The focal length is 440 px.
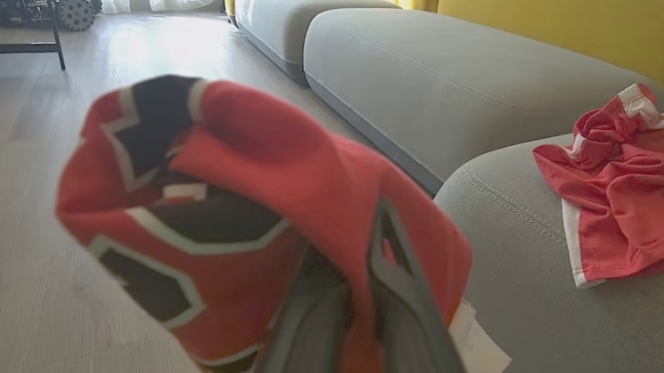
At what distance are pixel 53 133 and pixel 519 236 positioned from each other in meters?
1.532

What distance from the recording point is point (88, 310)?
829 millimetres

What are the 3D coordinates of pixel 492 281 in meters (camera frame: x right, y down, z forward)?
(0.197, 0.117, 0.530)

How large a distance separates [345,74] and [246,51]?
1.283 meters

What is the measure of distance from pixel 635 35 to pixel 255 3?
187.3 centimetres

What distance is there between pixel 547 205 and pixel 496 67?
596 mm

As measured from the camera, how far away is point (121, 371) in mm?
721

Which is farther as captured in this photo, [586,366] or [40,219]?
[40,219]

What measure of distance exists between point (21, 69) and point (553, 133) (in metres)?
2.344

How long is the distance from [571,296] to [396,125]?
0.801m

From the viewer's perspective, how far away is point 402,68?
1148 millimetres

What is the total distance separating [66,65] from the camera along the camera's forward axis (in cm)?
220.3

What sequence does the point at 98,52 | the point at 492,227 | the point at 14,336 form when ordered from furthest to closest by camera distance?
the point at 98,52 → the point at 14,336 → the point at 492,227

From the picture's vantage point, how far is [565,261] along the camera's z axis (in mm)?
448

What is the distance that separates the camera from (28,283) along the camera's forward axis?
88.8 centimetres

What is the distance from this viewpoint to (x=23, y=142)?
143.5cm

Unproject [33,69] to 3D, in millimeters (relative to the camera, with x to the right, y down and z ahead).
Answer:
(-1413, -556, 2135)

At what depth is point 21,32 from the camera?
2842 millimetres

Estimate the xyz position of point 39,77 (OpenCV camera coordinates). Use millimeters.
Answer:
(-1303, -488, 2014)

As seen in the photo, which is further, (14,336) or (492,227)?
(14,336)

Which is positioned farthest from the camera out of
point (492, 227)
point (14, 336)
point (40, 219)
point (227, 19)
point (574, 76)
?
point (227, 19)

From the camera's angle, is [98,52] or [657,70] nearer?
[657,70]

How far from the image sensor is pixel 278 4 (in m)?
2.022
